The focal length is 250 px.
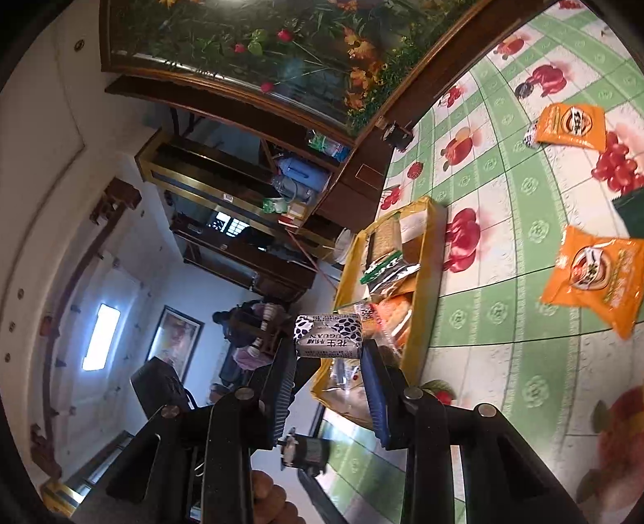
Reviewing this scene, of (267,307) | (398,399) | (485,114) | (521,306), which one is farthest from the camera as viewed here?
(267,307)

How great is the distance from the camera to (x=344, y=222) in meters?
1.872

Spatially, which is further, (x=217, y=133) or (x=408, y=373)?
(x=217, y=133)

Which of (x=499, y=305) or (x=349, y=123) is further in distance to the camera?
(x=349, y=123)

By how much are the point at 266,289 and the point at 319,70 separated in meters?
3.743

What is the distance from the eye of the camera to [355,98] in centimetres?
118.1

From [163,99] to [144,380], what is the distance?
6.612 feet

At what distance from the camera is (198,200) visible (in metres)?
2.344

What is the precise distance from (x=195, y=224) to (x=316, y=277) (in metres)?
2.117

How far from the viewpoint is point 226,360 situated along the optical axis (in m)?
4.347

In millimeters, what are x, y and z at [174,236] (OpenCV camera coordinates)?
(-2536, -479, 3846)

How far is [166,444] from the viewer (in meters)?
0.046

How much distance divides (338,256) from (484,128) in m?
1.917

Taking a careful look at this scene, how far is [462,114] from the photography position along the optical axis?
357 mm

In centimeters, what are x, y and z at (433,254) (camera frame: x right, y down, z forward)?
(13.0, -1.0, 27.6)

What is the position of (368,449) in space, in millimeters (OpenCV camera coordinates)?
(55, 222, 239)

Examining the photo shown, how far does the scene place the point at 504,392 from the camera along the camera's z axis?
0.137m

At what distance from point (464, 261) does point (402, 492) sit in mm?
252

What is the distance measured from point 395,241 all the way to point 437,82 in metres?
1.109

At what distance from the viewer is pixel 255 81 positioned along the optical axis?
3.986 ft

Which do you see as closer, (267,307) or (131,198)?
(131,198)

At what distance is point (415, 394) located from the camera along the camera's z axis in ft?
0.231

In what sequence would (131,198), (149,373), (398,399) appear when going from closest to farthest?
(398,399) < (149,373) < (131,198)
